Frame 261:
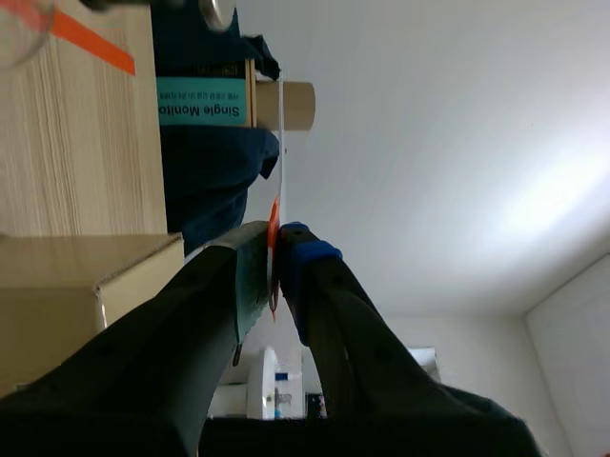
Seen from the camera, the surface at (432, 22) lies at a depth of 91 centimetres.
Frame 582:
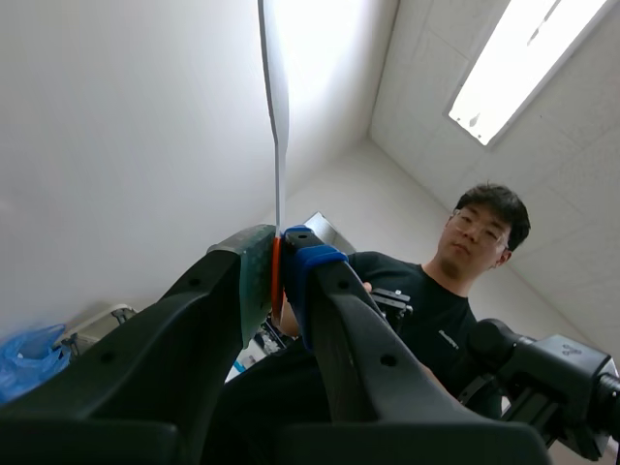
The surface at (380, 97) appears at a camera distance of 229 centimetres.
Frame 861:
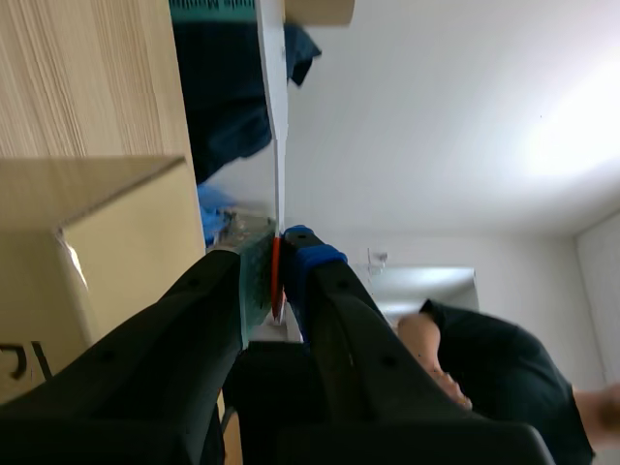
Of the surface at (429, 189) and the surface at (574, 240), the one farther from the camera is the surface at (574, 240).
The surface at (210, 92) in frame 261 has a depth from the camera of 53 centimetres.
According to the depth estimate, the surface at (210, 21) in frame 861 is 45 centimetres from the camera.
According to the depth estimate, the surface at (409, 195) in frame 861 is 197 centimetres from the camera.
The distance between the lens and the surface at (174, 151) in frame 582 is 145 centimetres.
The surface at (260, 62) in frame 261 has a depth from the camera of 56 centimetres.
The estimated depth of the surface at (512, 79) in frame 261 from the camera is 104 centimetres.
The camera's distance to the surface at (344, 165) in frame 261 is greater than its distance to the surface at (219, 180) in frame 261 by 76 centimetres.
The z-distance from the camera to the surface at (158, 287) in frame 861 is 16 centimetres.
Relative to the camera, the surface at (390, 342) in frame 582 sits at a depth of 7 centimetres.
